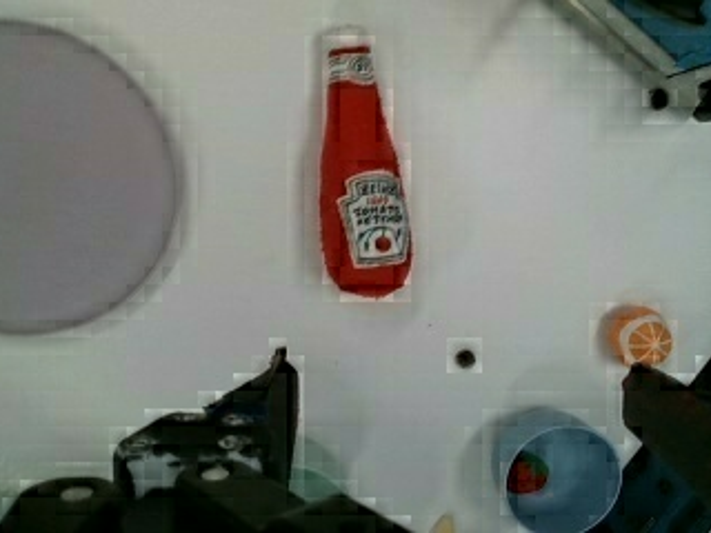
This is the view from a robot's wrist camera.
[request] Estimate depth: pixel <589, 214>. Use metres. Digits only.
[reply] 0.494
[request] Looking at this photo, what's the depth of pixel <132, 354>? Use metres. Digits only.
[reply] 0.460
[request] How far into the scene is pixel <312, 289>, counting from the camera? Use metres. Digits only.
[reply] 0.468
